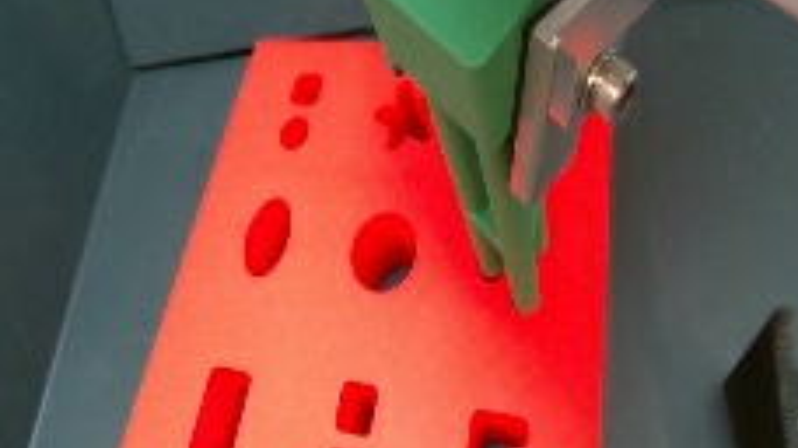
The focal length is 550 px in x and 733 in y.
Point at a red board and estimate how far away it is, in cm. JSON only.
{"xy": [309, 414], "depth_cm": 26.3}
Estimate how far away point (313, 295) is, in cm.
28.6
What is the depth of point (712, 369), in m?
0.286
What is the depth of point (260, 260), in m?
0.321
